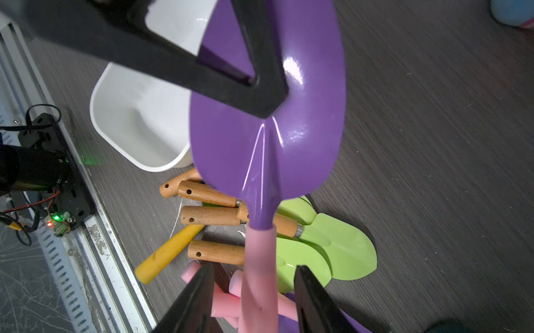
**With view-space z negative in front of the camera, would the purple shovel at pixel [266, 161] or the pink handle at pixel [225, 305] have a z of greater magnitude? Answer the pink handle at pixel [225, 305] or the purple shovel.**
the pink handle

**Printing this photo line by line beginning at the top, would the brown wooden handle at pixel [215, 252] start printing later than the purple shovel?**
yes

